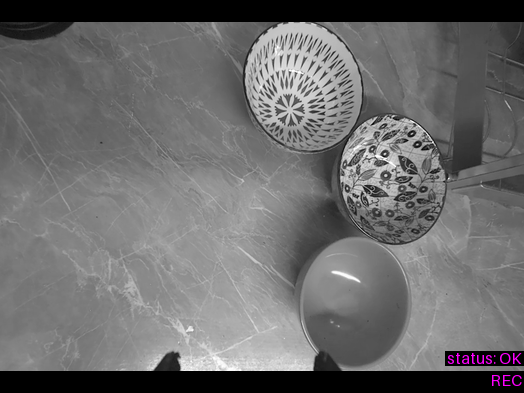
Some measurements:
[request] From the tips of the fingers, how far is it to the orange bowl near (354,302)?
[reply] Around 20.7 cm.
